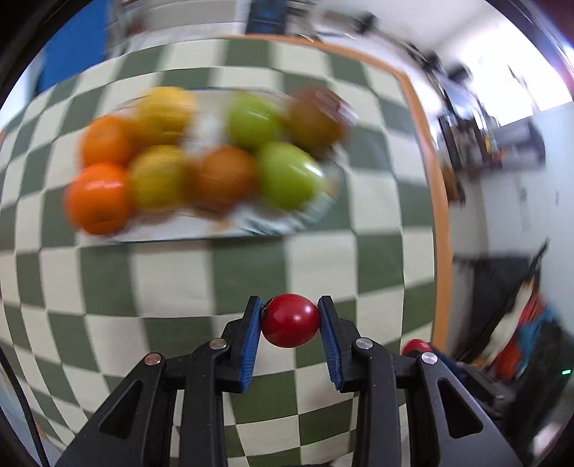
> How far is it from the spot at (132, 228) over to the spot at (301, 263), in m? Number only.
0.171
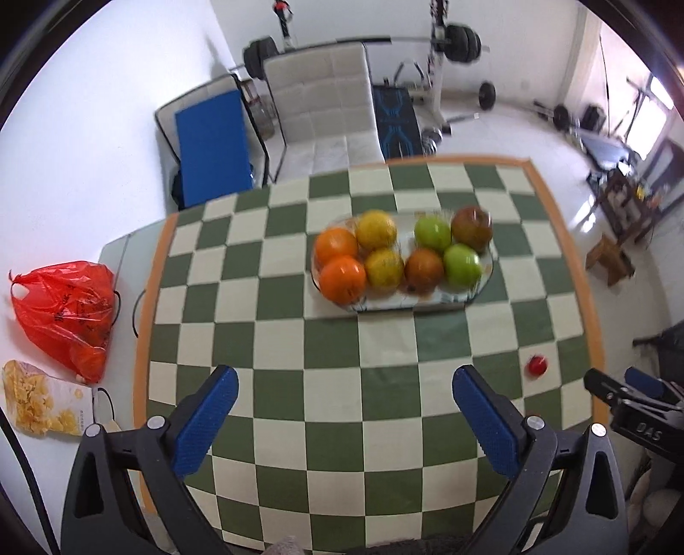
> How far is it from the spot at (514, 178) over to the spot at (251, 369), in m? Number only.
0.620
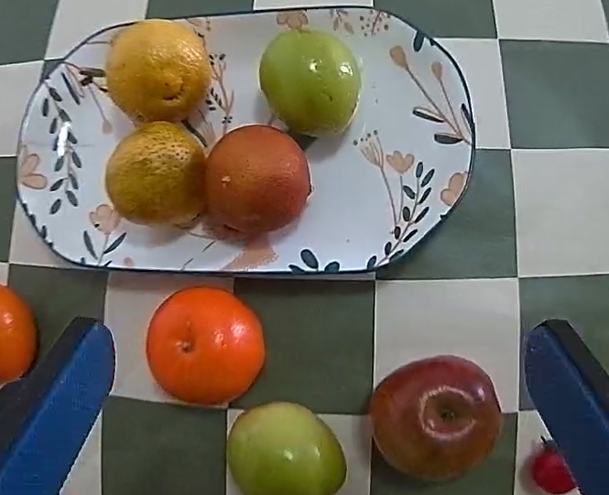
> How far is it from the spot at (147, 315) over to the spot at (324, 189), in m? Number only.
0.127
